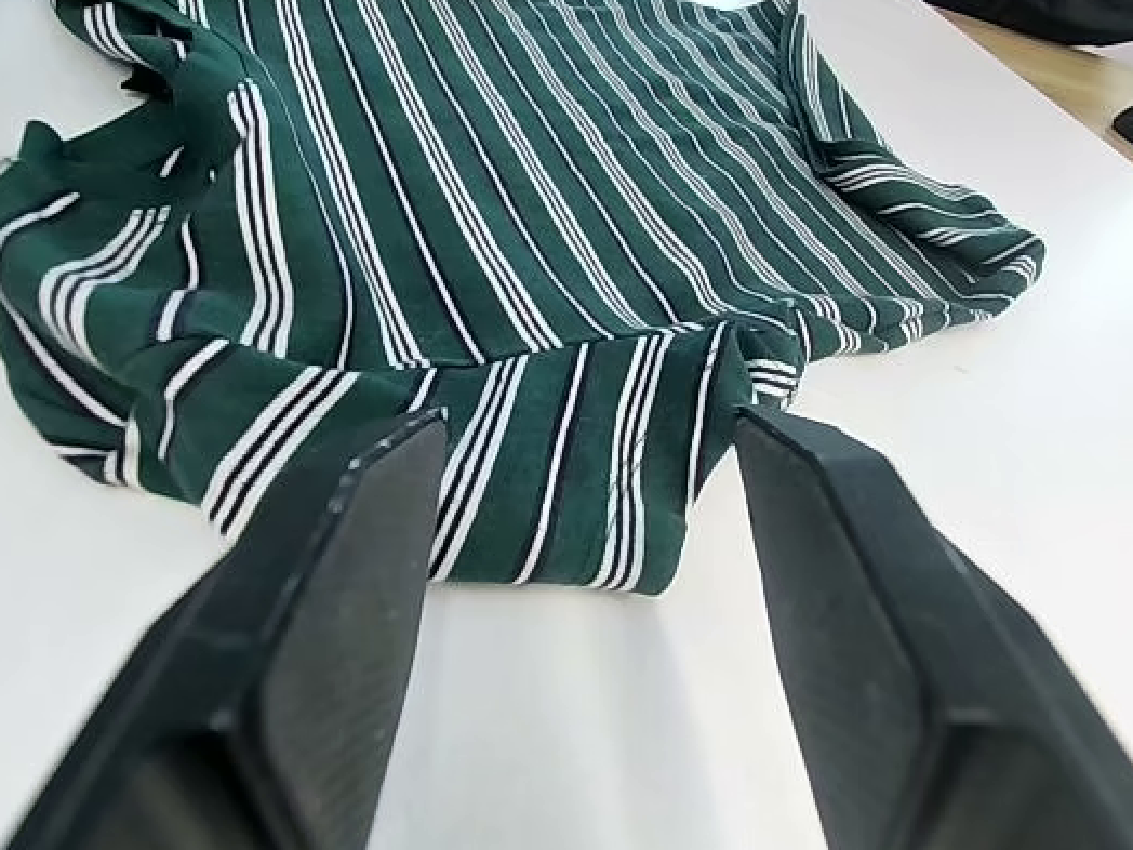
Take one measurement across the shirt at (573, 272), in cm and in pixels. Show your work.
Physical span ≈ 28.7 cm
Edges: (16, 161), (909, 340)
Span in pixels = sqrt((909 - 16)^2 + (340 - 161)^2) = 911 px
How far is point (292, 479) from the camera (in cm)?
7.1
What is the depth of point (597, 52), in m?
0.357
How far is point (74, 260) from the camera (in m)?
0.159
